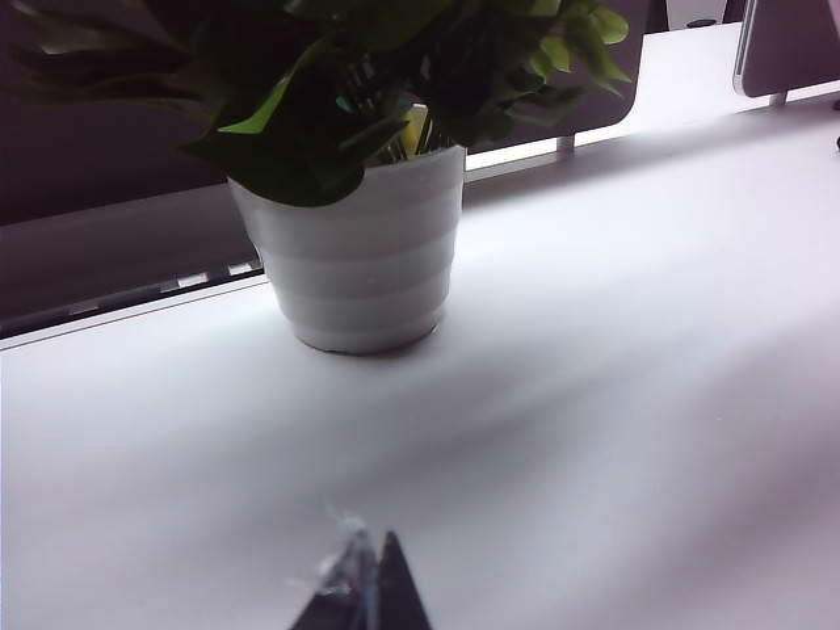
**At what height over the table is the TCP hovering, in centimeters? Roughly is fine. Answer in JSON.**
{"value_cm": 14}

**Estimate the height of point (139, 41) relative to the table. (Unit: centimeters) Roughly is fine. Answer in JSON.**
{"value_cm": 20}

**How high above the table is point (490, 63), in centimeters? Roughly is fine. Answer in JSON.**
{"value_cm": 18}

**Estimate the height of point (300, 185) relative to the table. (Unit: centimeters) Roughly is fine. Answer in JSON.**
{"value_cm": 14}

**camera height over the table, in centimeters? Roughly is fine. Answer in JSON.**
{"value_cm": 22}

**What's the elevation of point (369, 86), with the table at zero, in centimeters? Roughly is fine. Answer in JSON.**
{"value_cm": 17}

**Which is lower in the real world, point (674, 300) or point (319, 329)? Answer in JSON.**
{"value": "point (674, 300)"}

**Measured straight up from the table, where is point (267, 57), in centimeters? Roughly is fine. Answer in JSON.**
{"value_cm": 19}

